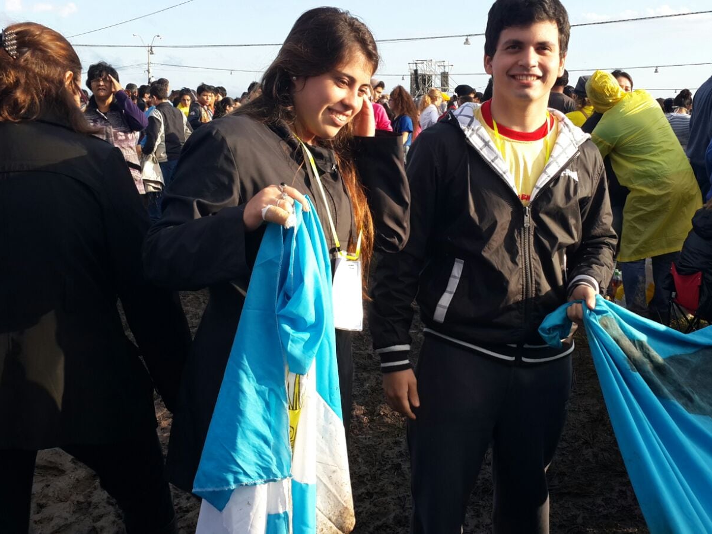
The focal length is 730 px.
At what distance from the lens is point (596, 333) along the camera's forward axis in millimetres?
2189

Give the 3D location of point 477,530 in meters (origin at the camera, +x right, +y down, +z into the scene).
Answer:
(0.54, 1.17, 3.23)

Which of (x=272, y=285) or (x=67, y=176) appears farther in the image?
(x=67, y=176)

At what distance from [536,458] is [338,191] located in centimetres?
105

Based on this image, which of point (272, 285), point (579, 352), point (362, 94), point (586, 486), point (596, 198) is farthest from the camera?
point (579, 352)

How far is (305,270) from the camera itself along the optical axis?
1.68m

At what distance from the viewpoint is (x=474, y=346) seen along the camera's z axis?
2206 mm

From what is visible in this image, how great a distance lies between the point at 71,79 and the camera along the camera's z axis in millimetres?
2247

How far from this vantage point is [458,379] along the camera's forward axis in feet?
7.18

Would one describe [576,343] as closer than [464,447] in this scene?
No

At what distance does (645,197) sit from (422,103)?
21.0 feet

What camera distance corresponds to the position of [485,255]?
7.08ft

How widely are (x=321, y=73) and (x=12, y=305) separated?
1.04 m

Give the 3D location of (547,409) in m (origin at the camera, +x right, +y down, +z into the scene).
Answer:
(0.60, 0.45, 2.26)

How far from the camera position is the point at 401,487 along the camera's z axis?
3661 mm

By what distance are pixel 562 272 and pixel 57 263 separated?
1501mm

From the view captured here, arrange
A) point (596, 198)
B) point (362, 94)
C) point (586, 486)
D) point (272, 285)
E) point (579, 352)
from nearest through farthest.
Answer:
point (272, 285)
point (362, 94)
point (596, 198)
point (586, 486)
point (579, 352)

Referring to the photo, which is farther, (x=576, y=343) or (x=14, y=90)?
(x=576, y=343)

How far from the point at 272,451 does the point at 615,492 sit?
244cm

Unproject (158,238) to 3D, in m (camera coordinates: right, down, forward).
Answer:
(-0.45, -0.07, 1.69)

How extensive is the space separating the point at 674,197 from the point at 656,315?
0.98 meters

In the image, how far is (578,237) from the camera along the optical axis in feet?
7.66

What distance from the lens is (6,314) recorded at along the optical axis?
202 cm
